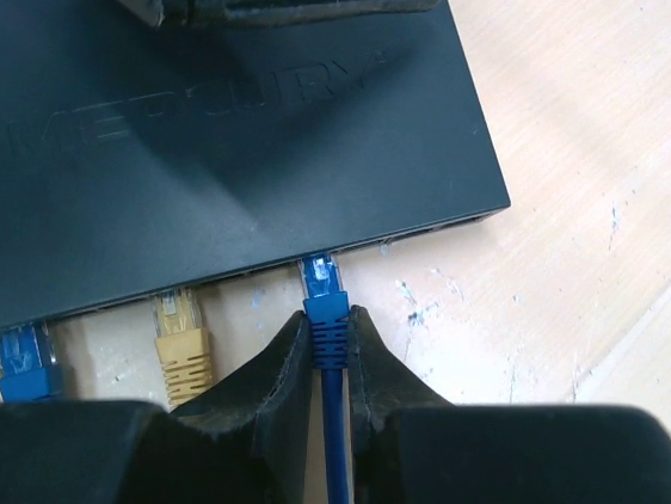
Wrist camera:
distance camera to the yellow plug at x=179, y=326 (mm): 138
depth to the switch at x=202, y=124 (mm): 136
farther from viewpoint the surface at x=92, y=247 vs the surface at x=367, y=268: surface at x=367, y=268
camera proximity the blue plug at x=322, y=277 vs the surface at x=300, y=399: surface at x=300, y=399
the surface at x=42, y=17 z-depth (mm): 137
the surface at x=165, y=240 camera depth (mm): 131
